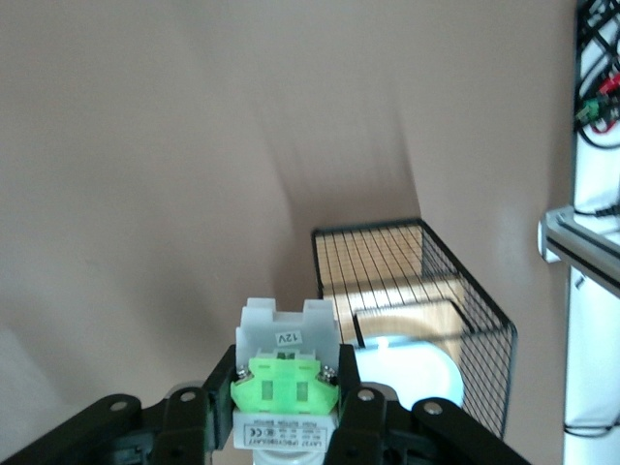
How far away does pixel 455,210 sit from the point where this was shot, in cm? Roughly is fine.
Looks like 53 centimetres.
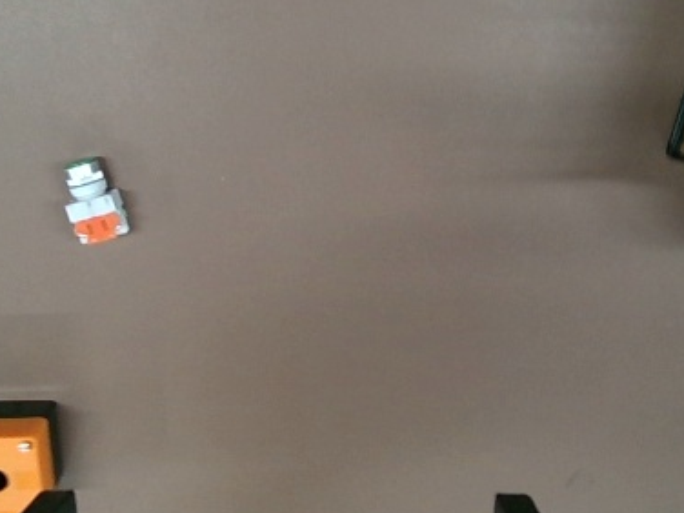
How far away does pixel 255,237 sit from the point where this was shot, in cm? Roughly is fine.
Looks like 59 centimetres.
